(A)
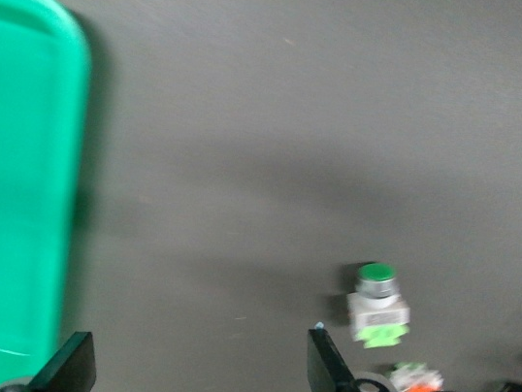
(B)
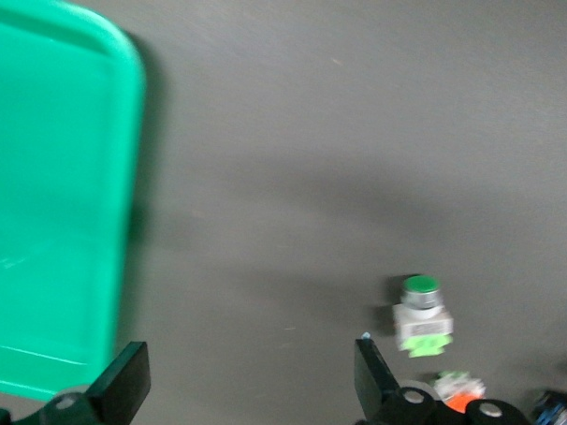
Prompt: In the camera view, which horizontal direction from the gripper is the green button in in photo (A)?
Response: right

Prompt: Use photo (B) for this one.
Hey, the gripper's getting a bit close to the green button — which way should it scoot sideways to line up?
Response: right

